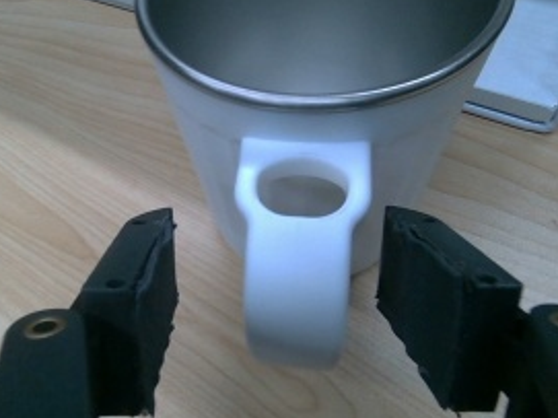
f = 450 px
From where this photo was taken, how far away is point (513, 91)? 0.197 metres
Next, the distance between point (513, 91) and point (330, 163). 0.142 metres
At what distance from the camera does point (499, 62) appear? 0.206 metres
What is the distance between the camera and point (340, 248)? 0.083 metres
For point (138, 110) and point (330, 163), which is farther from the camera? point (138, 110)
Looking at this photo, what's the depth of point (44, 71)? 0.240 metres
Tell me how far it is between point (138, 110) and point (44, 71). 0.069 metres
From the camera, how far is point (357, 136)? 0.093 metres
